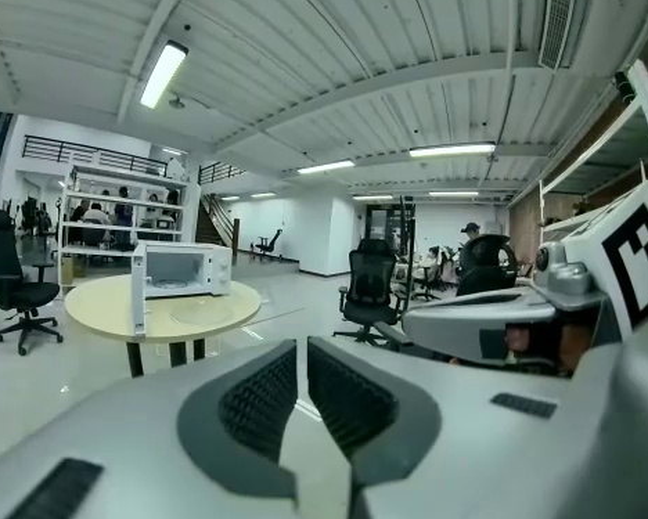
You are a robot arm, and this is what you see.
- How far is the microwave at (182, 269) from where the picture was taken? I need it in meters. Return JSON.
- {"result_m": 1.049}
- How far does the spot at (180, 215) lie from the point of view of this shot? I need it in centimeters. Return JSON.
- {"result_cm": 316.6}
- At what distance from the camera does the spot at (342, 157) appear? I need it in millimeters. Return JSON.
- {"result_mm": 4091}
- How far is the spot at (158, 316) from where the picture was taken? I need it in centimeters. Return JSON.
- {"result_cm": 64.0}
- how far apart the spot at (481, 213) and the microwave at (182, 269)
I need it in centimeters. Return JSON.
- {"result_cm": 611.7}
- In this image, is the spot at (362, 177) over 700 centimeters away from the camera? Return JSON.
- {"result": false}
